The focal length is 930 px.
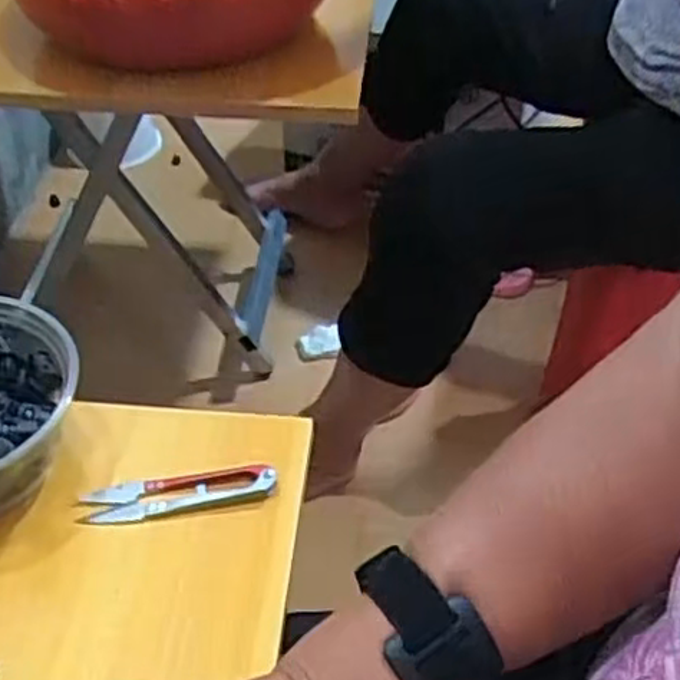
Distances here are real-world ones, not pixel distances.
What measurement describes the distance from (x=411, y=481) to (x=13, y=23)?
0.701m

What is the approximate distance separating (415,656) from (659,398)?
0.420 feet

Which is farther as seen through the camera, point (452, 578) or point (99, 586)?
point (99, 586)

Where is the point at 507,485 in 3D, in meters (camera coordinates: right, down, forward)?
(0.061, 0.054, 0.344)

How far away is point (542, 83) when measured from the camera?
1137mm

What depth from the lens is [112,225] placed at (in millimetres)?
1462

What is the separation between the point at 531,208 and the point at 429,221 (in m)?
0.097

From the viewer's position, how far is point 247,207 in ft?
4.421

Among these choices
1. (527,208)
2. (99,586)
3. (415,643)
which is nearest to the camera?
(415,643)

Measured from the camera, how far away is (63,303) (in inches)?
50.56

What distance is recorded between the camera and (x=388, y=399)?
1050 millimetres

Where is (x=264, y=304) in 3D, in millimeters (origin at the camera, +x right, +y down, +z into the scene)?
(-107, -47, 1314)

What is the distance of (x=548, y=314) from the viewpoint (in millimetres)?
1363

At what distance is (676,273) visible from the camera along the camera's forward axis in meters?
0.973

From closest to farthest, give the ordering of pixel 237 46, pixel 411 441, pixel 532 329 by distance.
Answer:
1. pixel 237 46
2. pixel 411 441
3. pixel 532 329

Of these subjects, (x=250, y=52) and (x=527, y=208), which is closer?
(x=250, y=52)

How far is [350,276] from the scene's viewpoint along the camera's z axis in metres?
1.405

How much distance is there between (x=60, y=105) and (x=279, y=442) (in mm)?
441

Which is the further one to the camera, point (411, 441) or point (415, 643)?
point (411, 441)

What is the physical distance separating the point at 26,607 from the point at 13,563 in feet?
0.089

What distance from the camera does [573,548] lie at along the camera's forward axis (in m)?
0.339

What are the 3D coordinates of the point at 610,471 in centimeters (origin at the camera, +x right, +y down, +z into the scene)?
(9.7, 4.8, 33.9)

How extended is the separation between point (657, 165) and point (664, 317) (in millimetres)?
579
